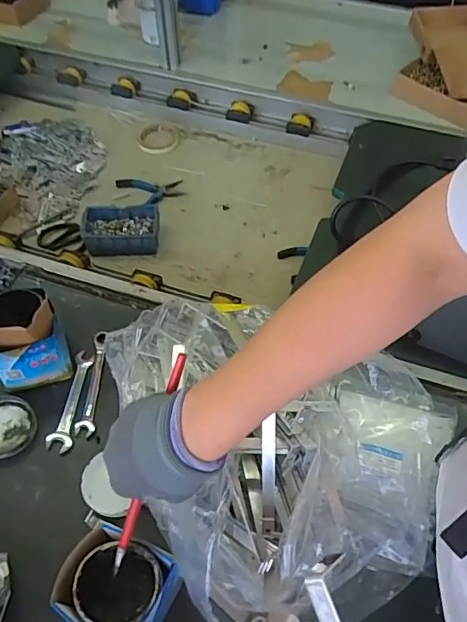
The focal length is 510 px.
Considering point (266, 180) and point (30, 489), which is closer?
point (30, 489)

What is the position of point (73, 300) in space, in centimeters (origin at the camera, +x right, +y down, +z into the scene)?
(-25.6, -1.5, 82.7)

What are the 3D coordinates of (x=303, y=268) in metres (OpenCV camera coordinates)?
(0.130, -0.076, 0.951)

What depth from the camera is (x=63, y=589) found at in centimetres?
48.6

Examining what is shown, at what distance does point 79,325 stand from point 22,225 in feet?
1.190

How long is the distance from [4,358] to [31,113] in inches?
34.11

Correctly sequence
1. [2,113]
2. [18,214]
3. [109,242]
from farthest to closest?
[2,113], [18,214], [109,242]

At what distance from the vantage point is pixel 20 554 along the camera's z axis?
595 mm

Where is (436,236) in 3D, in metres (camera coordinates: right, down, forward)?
(0.141, -0.051, 0.356)

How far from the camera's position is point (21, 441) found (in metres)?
0.673

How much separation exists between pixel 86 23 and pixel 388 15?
0.804 metres

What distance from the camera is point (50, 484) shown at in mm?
643

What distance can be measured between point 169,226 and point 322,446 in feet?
1.984

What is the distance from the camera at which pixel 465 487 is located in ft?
1.377

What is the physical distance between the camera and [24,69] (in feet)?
4.378

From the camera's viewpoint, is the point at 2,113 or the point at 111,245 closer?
the point at 111,245

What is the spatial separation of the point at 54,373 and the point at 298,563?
1.389 ft

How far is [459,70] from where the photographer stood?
1238 mm

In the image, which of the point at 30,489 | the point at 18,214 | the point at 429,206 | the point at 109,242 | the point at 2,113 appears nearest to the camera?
the point at 429,206

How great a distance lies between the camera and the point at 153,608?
475 mm

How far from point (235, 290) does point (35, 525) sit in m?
0.520

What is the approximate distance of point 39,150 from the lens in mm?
1187

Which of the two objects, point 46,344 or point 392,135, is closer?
point 46,344
